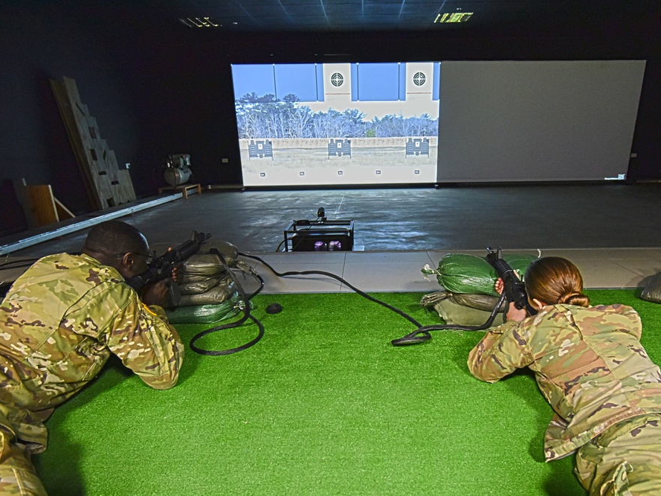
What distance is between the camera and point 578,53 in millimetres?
9566

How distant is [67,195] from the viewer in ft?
21.9

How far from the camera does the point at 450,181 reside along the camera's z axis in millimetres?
10116

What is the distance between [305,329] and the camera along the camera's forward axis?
219cm

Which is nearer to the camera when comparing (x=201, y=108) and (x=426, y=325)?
(x=426, y=325)

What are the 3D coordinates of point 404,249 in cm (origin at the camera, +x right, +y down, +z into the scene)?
(80, 2, 415)

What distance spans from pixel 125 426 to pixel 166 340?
35 cm

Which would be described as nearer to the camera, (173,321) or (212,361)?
(212,361)

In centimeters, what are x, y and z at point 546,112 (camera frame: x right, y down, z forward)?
(552, -346, 985)

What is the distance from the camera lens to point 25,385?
1.28 meters

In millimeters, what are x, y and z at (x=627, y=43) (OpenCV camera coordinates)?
(7220, -4989, 9478)

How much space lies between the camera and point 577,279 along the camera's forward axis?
54.0 inches

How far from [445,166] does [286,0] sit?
5.56 metres

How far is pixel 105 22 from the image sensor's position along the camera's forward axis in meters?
7.71

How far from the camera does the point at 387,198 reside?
8.46m

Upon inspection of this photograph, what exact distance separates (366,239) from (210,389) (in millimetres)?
3358

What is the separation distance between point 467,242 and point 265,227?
2867 millimetres

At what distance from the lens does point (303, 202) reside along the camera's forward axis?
26.3 ft

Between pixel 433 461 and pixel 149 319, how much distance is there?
122cm

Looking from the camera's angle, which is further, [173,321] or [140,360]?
[173,321]

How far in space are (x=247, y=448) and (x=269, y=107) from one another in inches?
382

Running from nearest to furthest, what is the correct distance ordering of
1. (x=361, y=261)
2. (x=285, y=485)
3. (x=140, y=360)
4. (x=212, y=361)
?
1. (x=285, y=485)
2. (x=140, y=360)
3. (x=212, y=361)
4. (x=361, y=261)

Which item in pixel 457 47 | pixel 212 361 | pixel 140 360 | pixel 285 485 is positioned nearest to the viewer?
pixel 285 485
